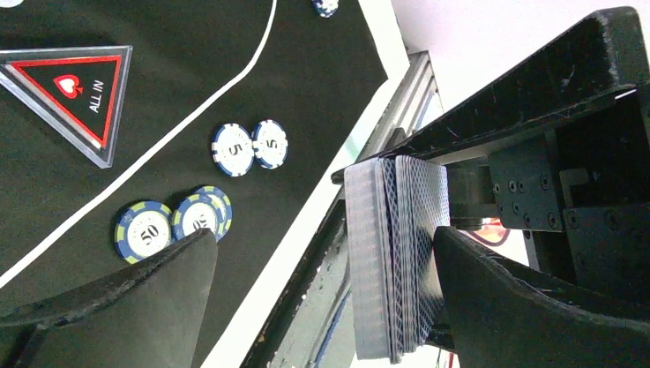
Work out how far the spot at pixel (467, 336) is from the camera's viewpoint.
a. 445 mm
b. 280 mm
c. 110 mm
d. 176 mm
c
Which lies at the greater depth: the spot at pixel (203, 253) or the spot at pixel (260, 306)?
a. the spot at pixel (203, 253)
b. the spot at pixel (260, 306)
b
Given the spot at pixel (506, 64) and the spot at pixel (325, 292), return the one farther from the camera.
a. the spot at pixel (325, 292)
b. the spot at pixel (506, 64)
b
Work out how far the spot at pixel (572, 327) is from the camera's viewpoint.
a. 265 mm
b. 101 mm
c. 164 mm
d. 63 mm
d
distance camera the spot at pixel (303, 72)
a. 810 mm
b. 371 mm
b
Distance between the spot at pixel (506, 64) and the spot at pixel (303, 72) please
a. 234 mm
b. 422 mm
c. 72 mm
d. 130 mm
b
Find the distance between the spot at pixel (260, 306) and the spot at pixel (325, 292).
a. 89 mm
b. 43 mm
a
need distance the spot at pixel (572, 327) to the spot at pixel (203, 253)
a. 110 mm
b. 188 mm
a
